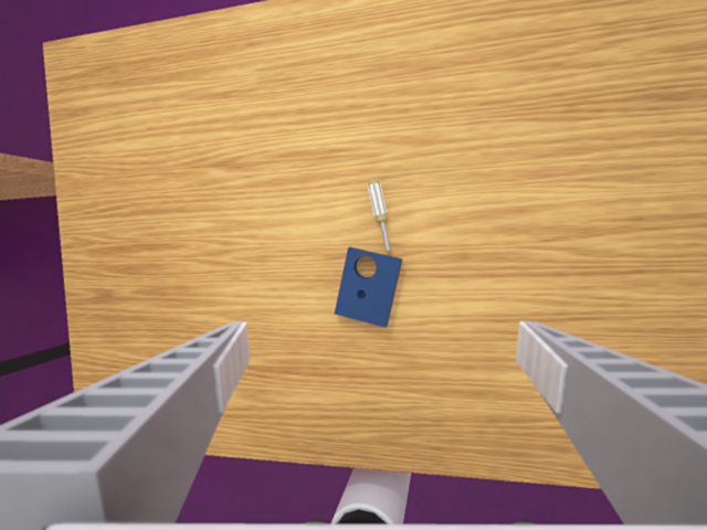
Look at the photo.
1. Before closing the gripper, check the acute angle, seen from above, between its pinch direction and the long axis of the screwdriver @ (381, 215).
77 deg
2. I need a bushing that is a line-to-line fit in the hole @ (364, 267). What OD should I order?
3 cm
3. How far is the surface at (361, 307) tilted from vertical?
90 deg
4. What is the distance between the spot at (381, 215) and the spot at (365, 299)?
10 cm
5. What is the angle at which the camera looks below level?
76 deg
